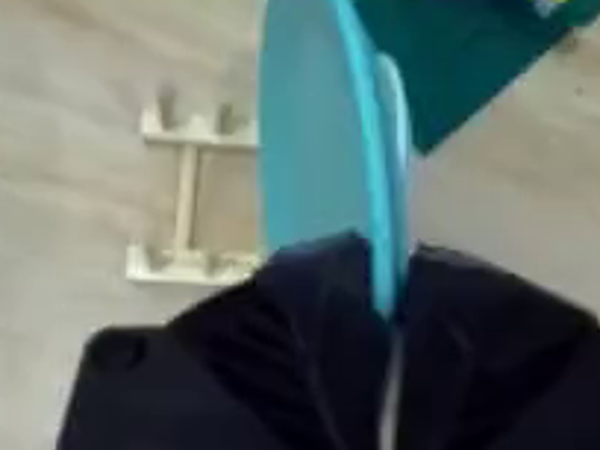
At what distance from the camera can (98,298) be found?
0.517m

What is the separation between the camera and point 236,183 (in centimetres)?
53.2

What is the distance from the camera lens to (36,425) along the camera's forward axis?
0.503 m

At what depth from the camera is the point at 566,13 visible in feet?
1.844

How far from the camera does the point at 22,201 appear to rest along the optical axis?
1.712 ft

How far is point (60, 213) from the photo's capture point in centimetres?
52.3

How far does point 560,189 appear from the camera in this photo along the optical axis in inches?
21.56

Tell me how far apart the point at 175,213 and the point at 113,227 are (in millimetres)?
30

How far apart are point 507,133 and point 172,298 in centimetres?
18.9

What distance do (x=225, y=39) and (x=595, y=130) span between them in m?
0.198

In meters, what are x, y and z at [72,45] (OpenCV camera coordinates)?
(-0.112, -0.089, 0.539)

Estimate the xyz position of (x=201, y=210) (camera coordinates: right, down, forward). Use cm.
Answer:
(-4.7, -0.7, 52.7)

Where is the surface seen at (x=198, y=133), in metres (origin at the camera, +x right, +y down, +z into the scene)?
(-0.048, -0.044, 0.518)

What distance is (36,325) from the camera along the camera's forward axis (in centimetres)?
51.2

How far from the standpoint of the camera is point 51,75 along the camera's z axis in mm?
535

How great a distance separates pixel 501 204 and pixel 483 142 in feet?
0.110
